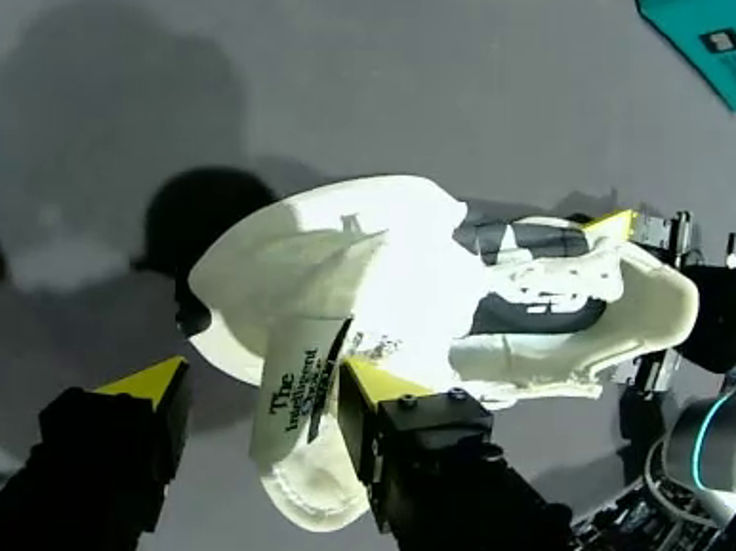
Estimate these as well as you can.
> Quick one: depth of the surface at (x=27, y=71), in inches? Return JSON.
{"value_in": 5.4}
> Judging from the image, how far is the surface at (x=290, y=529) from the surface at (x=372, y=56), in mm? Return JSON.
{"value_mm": 327}
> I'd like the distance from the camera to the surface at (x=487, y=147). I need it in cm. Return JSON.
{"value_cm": 24.5}
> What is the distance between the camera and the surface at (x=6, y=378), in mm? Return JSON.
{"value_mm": 168}
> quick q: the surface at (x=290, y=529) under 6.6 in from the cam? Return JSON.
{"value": false}
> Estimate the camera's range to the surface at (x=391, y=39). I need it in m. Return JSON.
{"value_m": 0.208}
